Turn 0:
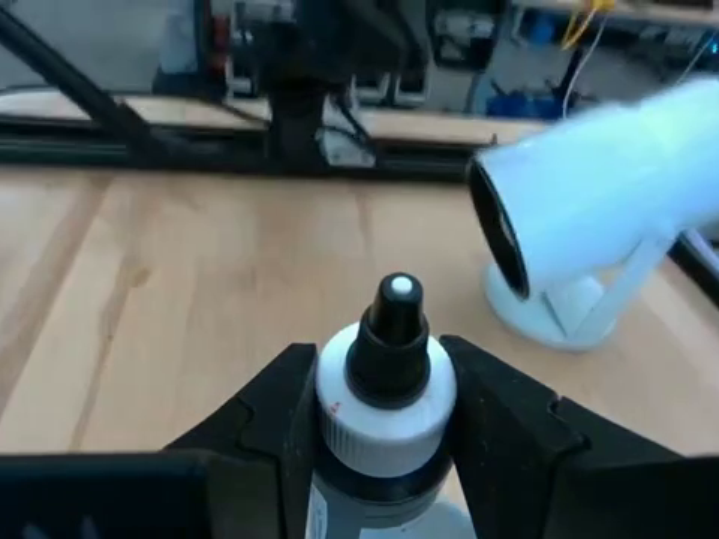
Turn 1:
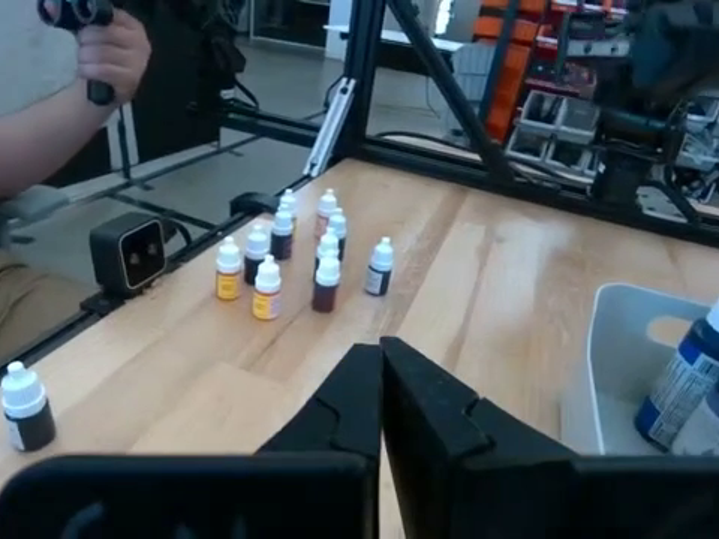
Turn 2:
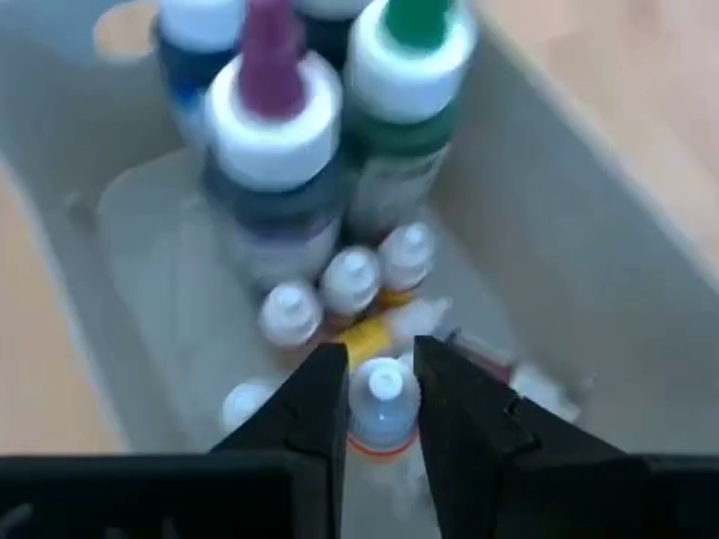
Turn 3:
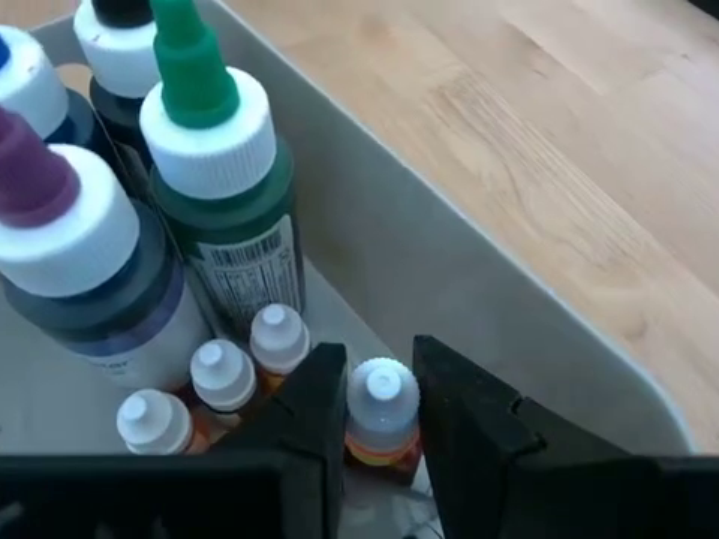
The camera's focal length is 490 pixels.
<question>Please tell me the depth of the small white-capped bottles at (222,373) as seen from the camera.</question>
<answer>Approx. 12.3 cm</answer>
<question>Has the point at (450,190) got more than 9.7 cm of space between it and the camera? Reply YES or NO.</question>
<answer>YES</answer>
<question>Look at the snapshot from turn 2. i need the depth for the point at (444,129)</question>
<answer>Approx. 12.8 cm</answer>
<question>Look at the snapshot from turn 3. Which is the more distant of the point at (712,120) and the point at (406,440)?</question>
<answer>The point at (712,120)</answer>
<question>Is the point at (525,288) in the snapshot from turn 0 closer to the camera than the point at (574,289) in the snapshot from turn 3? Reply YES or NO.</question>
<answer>NO</answer>
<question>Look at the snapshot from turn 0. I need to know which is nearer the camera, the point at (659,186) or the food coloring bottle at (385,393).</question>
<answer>The food coloring bottle at (385,393)</answer>
